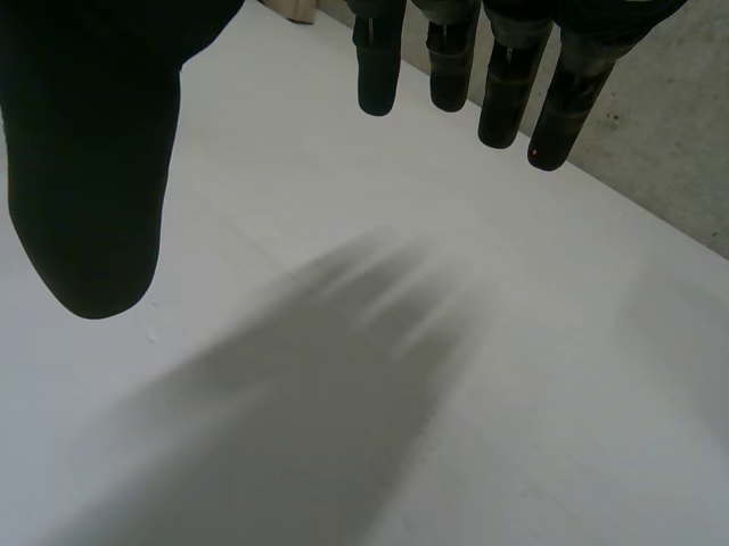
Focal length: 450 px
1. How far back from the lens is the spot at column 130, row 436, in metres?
0.146
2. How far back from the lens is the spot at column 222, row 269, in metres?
0.216
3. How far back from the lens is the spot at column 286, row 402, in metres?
0.176
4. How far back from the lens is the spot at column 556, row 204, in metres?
0.465
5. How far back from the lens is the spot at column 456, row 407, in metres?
0.205
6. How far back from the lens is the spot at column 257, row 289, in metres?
0.214
